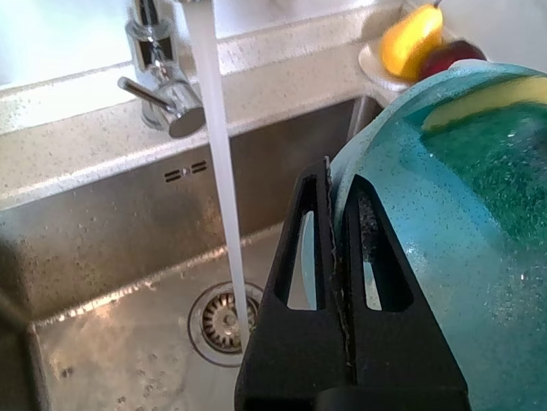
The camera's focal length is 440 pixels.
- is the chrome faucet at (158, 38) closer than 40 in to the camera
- yes
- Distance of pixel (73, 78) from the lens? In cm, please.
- I'd estimate 46.2 cm.
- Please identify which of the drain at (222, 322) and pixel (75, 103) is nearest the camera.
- Pixel (75, 103) is nearer.
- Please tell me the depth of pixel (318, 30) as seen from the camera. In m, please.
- Around 0.570 m.
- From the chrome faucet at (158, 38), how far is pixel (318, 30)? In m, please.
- Around 0.242 m.
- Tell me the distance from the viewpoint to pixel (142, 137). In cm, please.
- Depth: 47.5 cm.
